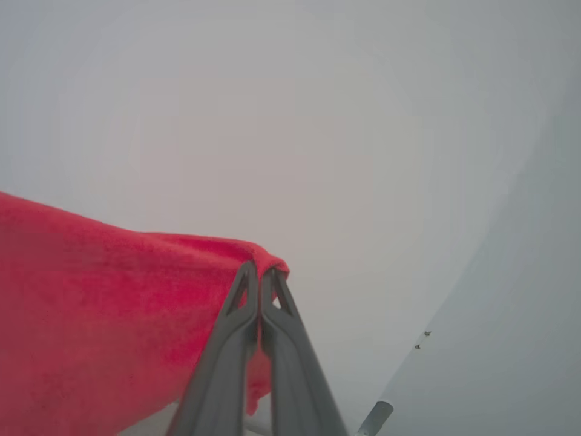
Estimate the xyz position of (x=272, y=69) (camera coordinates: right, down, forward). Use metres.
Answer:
(-0.025, -0.200, 0.400)

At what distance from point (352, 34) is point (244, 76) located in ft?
0.483

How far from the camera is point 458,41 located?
38.3 cm

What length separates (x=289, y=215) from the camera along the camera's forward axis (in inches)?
18.74

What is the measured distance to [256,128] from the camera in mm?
424

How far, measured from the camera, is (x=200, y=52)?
397mm

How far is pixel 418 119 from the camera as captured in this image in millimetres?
419

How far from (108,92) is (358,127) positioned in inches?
14.71

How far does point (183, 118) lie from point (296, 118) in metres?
0.166

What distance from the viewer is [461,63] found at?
1.284 ft

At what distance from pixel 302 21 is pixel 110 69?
0.940 feet

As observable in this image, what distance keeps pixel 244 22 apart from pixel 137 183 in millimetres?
289

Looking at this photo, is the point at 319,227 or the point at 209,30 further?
the point at 319,227

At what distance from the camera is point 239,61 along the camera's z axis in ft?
1.302

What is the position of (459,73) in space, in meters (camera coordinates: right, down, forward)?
(0.213, -0.183, 0.396)

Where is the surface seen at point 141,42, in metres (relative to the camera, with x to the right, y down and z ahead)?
(-0.213, -0.253, 0.401)

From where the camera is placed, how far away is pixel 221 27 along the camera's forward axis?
0.387m

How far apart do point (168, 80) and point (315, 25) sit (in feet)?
0.704

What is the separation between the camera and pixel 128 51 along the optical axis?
40.4 cm

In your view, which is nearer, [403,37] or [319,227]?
[403,37]
